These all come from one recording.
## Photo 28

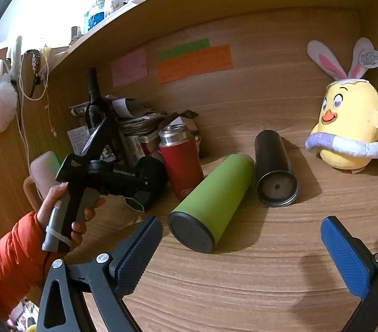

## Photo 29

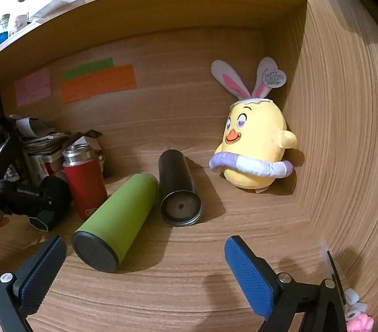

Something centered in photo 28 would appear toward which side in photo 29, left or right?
left
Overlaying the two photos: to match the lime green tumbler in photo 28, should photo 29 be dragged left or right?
right
